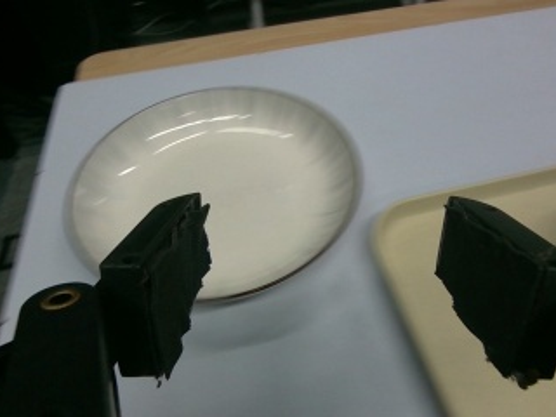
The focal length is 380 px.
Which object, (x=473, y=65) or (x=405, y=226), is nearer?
(x=405, y=226)

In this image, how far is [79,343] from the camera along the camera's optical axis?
58 mm

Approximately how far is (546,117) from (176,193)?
0.971 ft

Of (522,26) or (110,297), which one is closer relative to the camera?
(110,297)

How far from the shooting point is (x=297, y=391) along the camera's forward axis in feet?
0.59

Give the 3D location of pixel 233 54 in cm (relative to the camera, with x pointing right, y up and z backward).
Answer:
(-4.8, 16.7, -40.8)

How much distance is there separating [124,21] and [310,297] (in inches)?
68.19

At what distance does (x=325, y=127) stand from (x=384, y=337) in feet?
0.47

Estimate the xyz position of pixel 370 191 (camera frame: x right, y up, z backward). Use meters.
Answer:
(0.064, 0.011, -0.256)

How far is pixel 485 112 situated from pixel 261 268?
0.23m

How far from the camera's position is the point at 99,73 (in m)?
0.41

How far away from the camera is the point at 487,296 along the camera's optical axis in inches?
3.16

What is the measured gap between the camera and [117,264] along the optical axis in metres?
0.07

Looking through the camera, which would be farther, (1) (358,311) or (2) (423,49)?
(2) (423,49)

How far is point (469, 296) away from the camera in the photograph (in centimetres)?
8.6

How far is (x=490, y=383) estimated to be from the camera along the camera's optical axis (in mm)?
176

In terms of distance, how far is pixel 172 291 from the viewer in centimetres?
7.8

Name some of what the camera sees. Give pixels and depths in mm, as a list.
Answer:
- tray (527,209): 234 mm
- white plate (216,186): 260 mm
